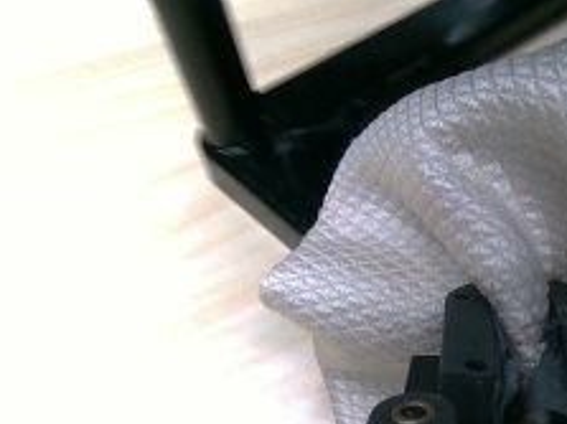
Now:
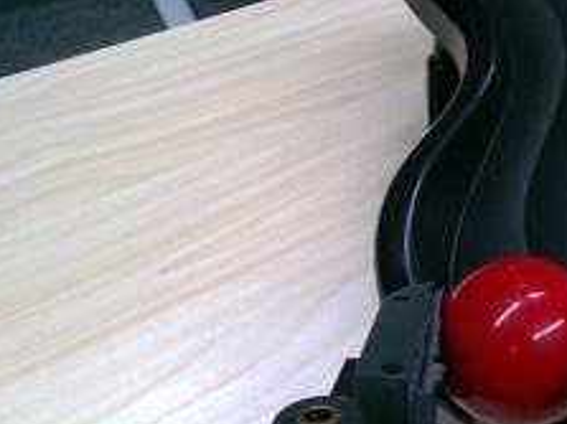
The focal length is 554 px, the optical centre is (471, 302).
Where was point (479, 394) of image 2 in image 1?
moved
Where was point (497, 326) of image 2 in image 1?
moved
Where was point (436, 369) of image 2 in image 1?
on the gripper
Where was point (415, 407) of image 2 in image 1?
on the gripper
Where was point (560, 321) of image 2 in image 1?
moved
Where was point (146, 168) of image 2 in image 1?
out of view
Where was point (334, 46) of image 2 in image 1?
out of view
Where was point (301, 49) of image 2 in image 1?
out of view
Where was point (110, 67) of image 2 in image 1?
out of view
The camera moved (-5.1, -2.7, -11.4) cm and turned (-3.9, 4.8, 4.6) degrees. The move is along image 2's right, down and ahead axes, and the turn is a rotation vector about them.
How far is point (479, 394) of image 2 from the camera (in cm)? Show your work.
Match in image 1: it moved, so can't triangulate
Estimated depth ≈ 9.4 cm
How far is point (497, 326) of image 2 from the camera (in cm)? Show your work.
Match in image 1: it moved, so can't triangulate
Estimated depth ≈ 9.1 cm
